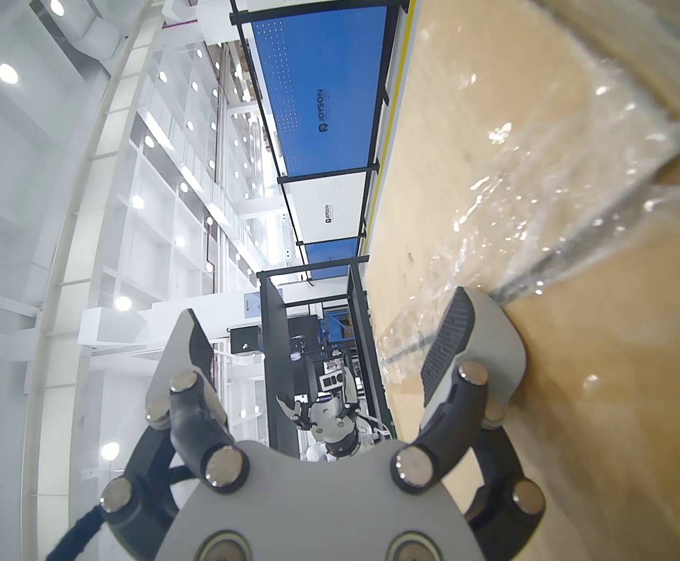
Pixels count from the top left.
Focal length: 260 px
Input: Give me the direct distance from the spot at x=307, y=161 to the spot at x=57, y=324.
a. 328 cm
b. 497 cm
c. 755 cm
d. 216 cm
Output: a.
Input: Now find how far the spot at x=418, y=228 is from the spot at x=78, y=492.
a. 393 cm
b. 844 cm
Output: a.
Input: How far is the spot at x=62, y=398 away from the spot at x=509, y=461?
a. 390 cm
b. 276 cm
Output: a.
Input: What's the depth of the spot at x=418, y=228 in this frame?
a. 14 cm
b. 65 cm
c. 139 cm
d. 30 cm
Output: a.
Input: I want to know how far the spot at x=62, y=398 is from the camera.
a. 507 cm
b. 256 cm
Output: b.
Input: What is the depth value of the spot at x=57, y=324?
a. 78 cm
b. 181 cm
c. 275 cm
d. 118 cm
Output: c.
